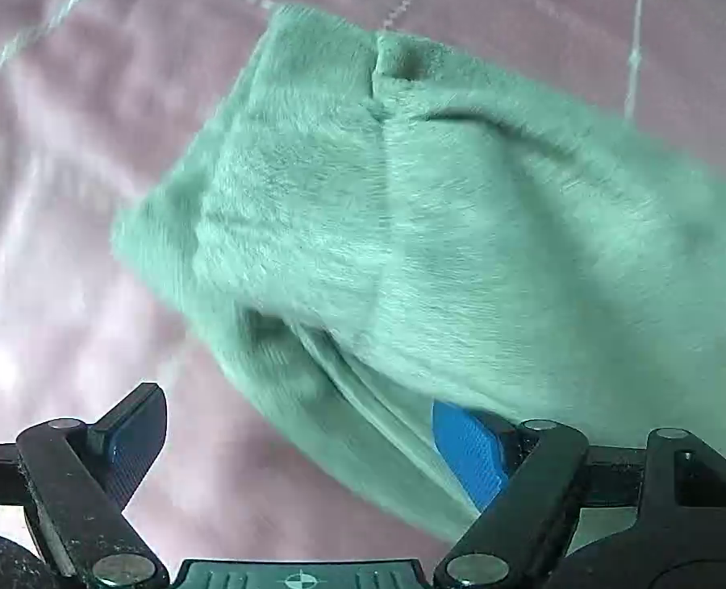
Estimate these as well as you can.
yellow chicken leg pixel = Yellow chicken leg not found.
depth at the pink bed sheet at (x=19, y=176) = 21.8 cm.
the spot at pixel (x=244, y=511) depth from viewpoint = 19.7 cm.
